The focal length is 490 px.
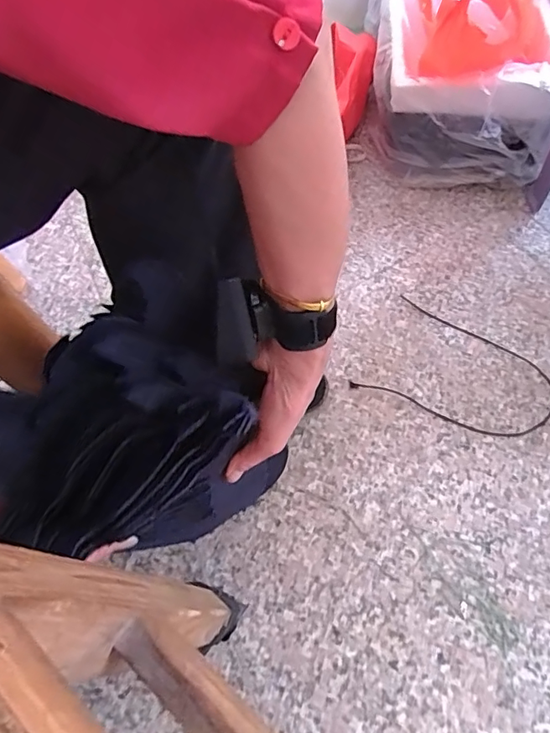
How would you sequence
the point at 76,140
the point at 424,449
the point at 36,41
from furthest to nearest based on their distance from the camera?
1. the point at 424,449
2. the point at 76,140
3. the point at 36,41

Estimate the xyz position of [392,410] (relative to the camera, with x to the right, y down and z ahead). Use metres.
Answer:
(0.146, 0.049, 0.587)

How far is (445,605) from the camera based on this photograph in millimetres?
491

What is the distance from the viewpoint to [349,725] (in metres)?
0.471

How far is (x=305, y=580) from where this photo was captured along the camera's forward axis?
1.739 feet

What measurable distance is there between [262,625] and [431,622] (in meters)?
0.161

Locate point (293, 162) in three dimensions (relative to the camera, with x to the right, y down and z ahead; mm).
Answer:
(12, -110, 252)

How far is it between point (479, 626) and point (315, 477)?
0.211 metres

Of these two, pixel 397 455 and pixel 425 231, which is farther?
pixel 425 231

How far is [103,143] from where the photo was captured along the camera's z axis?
307 millimetres

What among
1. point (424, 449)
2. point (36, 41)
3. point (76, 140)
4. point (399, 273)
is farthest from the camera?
point (399, 273)

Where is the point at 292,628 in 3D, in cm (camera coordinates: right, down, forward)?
(2.4, 24.4, 51.4)

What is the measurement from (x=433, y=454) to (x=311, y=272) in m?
0.328

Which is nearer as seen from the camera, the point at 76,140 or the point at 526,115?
the point at 76,140

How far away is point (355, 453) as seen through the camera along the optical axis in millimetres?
575

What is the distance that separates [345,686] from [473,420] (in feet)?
0.939

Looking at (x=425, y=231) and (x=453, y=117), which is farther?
(x=425, y=231)

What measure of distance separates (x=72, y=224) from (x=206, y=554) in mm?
562

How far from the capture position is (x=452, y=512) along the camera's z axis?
0.526m

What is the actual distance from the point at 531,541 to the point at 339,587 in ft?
0.652

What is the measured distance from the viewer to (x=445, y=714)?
0.458 metres

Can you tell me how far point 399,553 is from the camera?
1.704 feet

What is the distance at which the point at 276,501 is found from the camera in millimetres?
571
